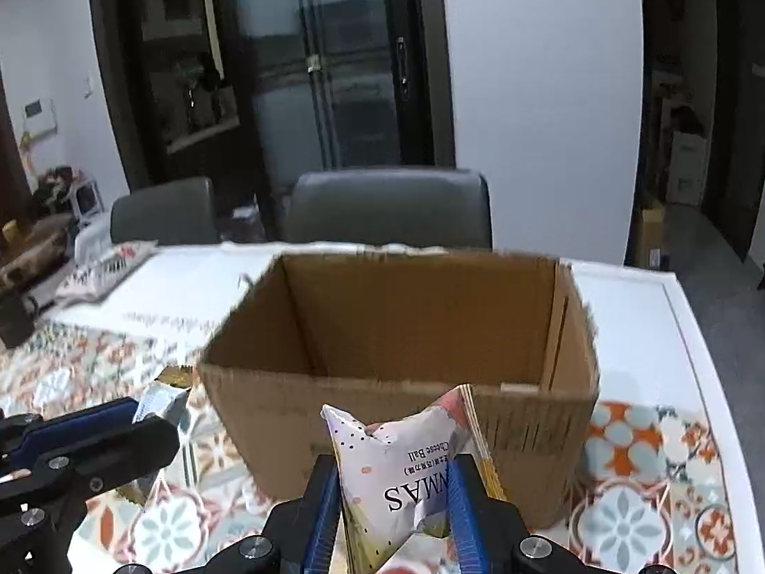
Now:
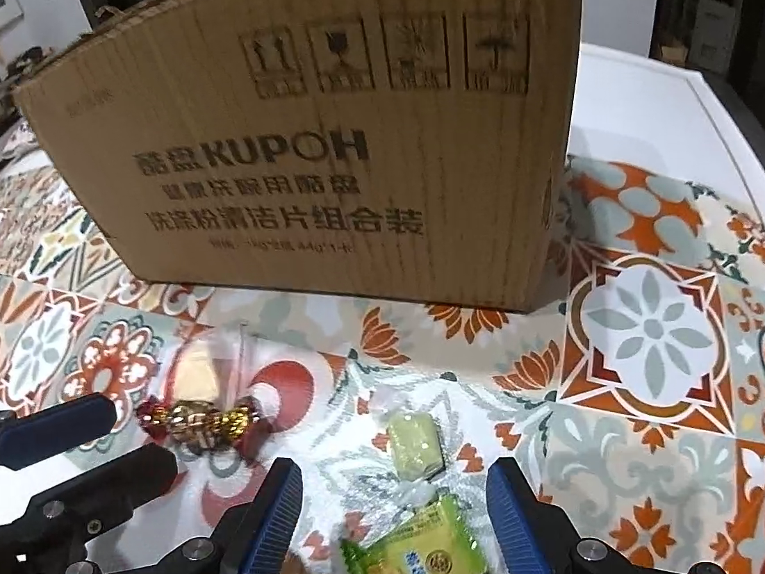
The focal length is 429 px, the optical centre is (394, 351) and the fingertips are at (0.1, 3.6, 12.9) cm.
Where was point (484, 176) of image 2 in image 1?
[532, 482]
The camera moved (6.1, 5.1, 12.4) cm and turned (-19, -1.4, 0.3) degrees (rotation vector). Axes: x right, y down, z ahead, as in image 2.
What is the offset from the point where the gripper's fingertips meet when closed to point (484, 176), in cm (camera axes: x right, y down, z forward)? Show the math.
Same point in image 1: (532, 482)
Lens distortion: too large to triangulate
Estimated depth ≈ 12.6 cm
Right of the camera ≈ 2.8 cm
Down from the camera ≈ -5.5 cm
Offset = (right, down, depth) - fingertips = (2.8, -5.5, 12.6) - (0.1, 3.6, 12.9) = (2.7, -9.1, -0.3) cm
Between the fingers? no
